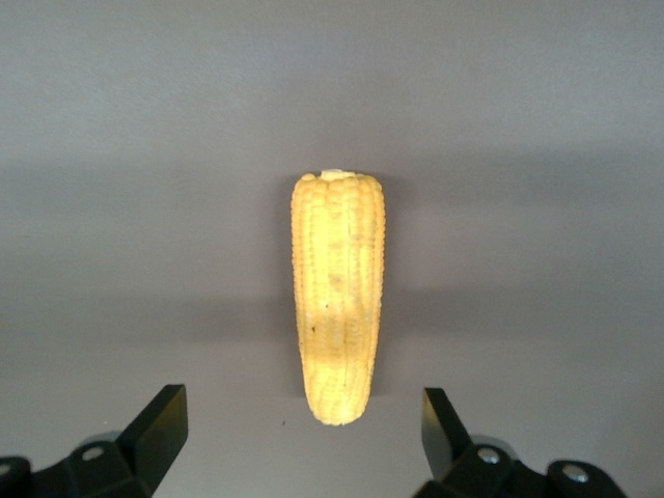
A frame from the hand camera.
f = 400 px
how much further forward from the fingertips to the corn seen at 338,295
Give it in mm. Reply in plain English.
Only counting the approach direction, the corn seen at 338,295 is forward of the fingertip plane by 51mm.
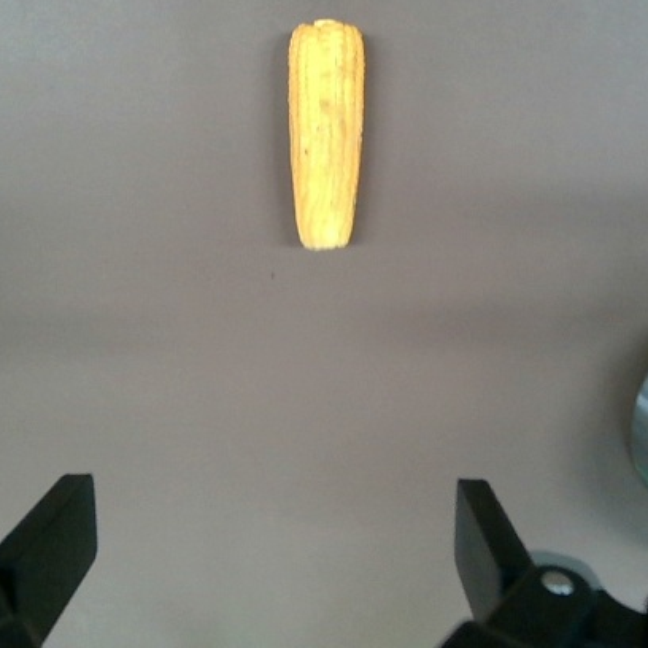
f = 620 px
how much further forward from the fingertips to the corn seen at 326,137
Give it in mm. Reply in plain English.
Only counting the approach direction, the corn seen at 326,137 is forward of the fingertip plane by 262mm.
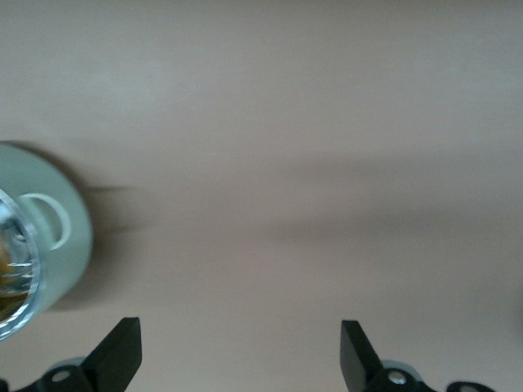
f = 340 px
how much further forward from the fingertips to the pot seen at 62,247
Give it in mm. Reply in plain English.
Only counting the approach direction, the pot seen at 62,247 is forward of the fingertip plane by 255mm.
